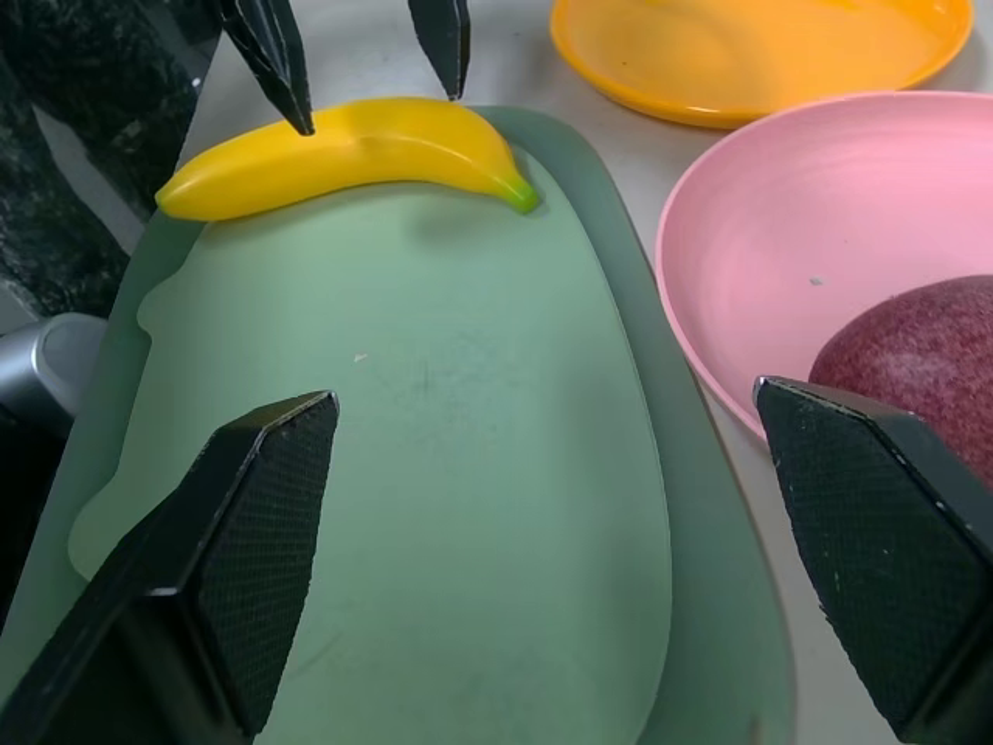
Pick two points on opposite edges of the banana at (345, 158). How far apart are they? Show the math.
Physical size: about 13.9 cm
Opposite edges: (187, 163), (511, 153)
Apparent size = sqrt((511 - 187)^2 + (163 - 153)^2) = 324 px
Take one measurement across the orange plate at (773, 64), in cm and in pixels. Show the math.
Physical size: about 16.5 cm
Opposite edges: (571, 64), (945, 64)
Apparent size = 945 - 571 = 374 px
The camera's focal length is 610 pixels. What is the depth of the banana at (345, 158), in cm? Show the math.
Distance = focal length * physical size / apparent size = 610 * 13.9 / 324 = 26.2 cm
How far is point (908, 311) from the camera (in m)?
0.157
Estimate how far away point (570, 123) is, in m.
0.302
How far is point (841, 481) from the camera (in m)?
0.078
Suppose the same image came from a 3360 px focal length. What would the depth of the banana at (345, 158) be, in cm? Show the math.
Distance = focal length * physical size / apparent size = 3360 * 13.9 / 324 = 144.1 cm
